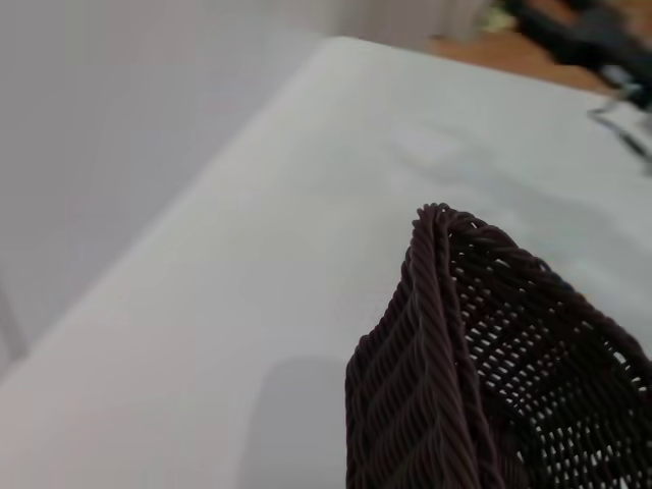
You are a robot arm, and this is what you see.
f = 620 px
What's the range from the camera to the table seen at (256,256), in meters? Depth: 0.585m.
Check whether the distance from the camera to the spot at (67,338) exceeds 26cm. yes
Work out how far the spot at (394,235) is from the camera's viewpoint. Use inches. It's 24.1in away.
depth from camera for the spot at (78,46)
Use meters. Roughly 0.433m from the viewpoint.
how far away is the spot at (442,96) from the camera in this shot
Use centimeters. Somewhere near 80.1cm.
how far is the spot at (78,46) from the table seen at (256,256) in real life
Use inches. About 9.3in apart.
